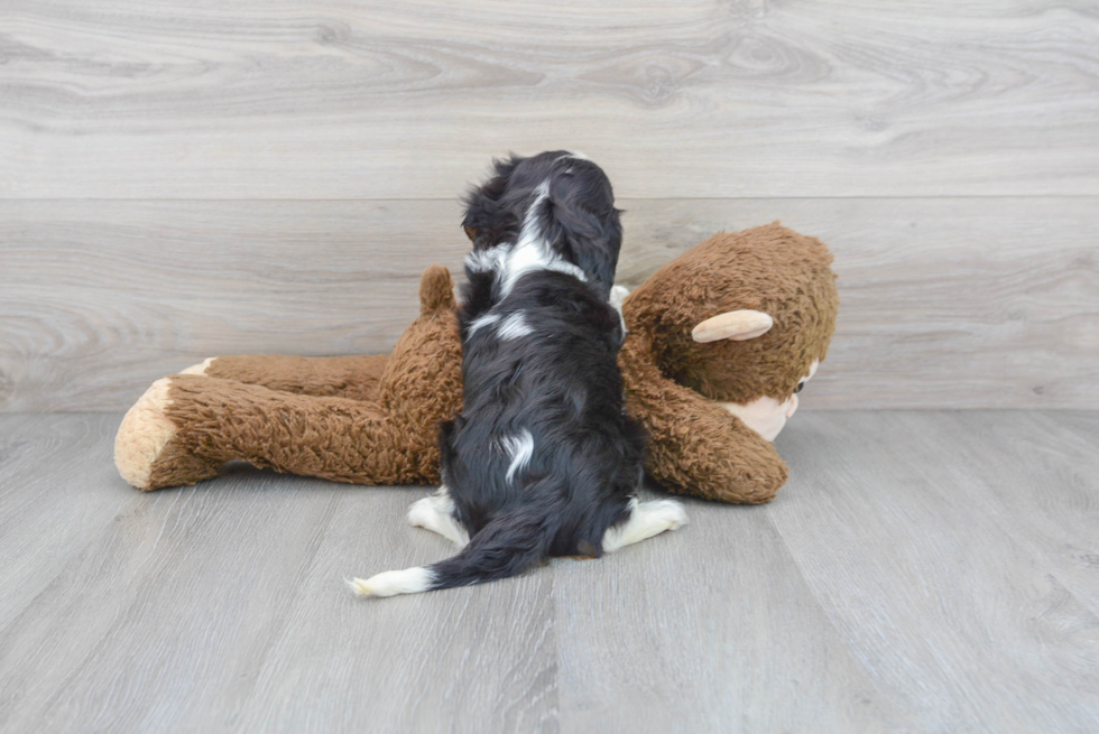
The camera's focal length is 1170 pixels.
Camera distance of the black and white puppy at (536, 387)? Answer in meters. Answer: Around 0.75 meters
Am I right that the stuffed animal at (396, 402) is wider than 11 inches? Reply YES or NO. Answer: NO
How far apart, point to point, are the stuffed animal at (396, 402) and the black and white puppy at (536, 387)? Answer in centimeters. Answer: Around 14 centimeters
